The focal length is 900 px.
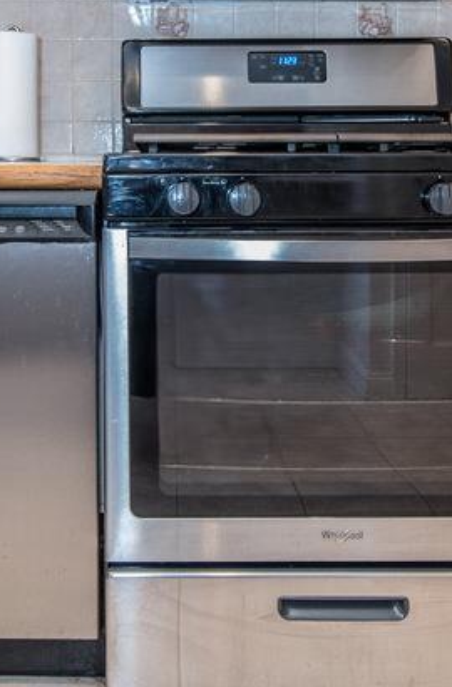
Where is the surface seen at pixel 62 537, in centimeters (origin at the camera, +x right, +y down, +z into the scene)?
(-29, 33, 165)

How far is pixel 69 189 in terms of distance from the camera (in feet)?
5.07

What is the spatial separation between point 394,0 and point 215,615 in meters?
1.39

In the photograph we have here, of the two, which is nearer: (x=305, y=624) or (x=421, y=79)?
(x=305, y=624)

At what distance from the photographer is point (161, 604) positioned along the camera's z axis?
1626mm

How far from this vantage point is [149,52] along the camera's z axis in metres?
1.92

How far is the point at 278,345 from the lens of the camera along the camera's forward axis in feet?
5.12

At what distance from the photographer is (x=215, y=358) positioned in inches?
61.3

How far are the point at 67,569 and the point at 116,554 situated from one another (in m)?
0.11

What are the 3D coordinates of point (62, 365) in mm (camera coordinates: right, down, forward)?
(-286, 34, 1589)

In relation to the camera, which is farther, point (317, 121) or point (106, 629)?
point (317, 121)

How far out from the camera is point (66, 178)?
5.02 ft

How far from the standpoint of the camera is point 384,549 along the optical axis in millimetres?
1634

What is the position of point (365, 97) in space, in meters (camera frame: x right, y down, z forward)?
(0.31, -0.55, 1.97)

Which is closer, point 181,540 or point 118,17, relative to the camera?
point 181,540

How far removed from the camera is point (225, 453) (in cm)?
160

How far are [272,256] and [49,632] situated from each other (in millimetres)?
775

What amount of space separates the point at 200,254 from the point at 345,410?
1.19ft

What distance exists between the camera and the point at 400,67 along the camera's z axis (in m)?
1.97

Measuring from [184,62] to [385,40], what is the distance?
1.50 feet

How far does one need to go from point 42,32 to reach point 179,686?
1.39m
